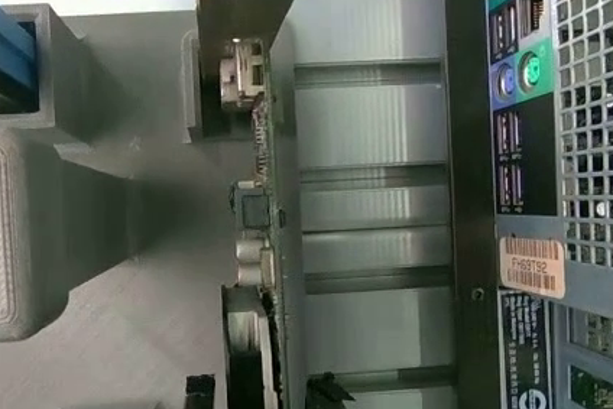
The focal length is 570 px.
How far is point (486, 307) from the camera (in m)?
0.20
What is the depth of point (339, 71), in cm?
22.1
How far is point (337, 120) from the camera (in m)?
0.22
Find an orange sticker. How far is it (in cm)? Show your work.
Position in the image: (532, 266)
Edges: (532, 239), (532, 292)
Apparent size = 292 - 239 = 53 px
Real size ≈ 1.7 cm
Distance from the camera = focal length × real size / apparent size = 570 × 1.7 / 53 = 18.3 cm
